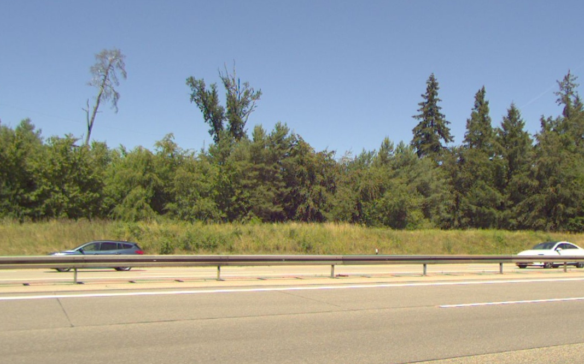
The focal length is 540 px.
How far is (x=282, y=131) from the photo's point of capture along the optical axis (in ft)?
202

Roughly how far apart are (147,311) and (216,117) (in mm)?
64036

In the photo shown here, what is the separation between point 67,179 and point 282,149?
24.7 metres

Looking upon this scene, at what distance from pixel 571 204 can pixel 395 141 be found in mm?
27053

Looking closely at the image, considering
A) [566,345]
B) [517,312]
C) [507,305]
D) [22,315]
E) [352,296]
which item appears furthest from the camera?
[352,296]

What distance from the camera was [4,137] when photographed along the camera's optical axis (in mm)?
52451

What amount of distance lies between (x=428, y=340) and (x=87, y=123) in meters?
75.1

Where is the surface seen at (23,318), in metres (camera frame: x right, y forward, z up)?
(-4.14, 8.23, -2.03)

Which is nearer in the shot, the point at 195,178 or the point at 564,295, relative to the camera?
the point at 564,295

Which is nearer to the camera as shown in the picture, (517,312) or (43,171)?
(517,312)

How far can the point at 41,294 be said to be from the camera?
35.6 ft

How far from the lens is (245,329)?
25.0 ft

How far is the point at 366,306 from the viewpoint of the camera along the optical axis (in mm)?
10084

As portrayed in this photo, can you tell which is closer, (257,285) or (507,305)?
(507,305)

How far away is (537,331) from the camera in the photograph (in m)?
7.82

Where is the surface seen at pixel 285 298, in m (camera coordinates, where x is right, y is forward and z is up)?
(-0.14, 11.14, -2.34)

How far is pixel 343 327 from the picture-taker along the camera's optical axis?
7.99 meters

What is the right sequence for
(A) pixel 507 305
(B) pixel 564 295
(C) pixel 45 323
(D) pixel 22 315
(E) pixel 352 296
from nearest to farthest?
(C) pixel 45 323 < (D) pixel 22 315 < (A) pixel 507 305 < (E) pixel 352 296 < (B) pixel 564 295

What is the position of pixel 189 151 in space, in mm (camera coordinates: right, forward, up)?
(-10726, 57084, 3021)

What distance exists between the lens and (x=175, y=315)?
886 cm

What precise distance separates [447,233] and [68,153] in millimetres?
35975

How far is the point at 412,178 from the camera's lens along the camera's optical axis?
69852mm

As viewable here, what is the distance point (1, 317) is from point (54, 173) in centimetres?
4276
